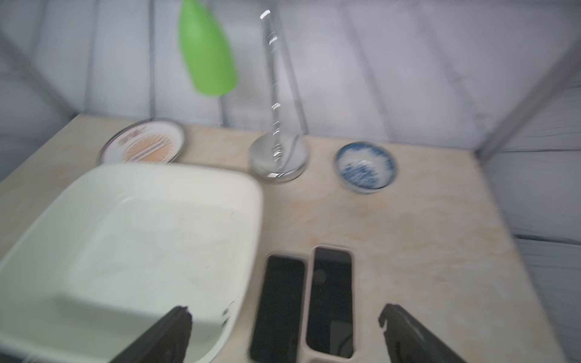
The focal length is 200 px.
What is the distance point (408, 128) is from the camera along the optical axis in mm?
489

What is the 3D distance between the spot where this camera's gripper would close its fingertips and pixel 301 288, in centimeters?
24.2

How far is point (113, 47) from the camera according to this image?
0.474m

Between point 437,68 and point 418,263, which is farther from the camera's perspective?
point 437,68

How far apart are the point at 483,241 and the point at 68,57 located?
98.2 centimetres

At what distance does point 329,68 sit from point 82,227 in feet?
1.837

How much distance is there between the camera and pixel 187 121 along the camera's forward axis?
22.97 inches

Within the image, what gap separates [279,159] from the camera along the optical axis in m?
0.459

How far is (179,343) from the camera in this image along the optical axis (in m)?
0.083

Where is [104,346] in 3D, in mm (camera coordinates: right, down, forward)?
(-237, 186, 264)

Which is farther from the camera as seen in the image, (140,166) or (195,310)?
(140,166)

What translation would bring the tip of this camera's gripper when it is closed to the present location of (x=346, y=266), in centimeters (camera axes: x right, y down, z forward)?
(9.7, 6.4, 24.2)

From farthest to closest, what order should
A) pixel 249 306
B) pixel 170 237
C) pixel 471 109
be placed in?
pixel 471 109, pixel 170 237, pixel 249 306

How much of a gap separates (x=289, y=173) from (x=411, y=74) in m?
0.314

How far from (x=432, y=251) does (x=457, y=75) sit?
328 mm

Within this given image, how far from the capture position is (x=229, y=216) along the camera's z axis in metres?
0.403

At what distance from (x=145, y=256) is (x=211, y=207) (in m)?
0.135

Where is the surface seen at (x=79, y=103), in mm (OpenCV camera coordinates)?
(-606, -244, 596)

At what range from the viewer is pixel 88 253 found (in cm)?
36.5

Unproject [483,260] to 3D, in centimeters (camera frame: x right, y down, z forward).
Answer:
(33.2, 10.8, 34.5)

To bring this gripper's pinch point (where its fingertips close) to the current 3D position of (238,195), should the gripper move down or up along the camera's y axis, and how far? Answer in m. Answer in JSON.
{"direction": "up", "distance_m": 0.043}

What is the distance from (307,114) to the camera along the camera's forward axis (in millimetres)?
510

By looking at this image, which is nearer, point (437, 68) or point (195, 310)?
point (195, 310)

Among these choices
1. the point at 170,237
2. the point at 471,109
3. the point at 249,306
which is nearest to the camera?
the point at 249,306

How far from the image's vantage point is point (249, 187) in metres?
0.358

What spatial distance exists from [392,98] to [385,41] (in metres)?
0.110

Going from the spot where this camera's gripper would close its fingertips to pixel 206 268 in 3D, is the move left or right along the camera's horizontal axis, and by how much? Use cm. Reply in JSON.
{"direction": "left", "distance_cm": 13.9}
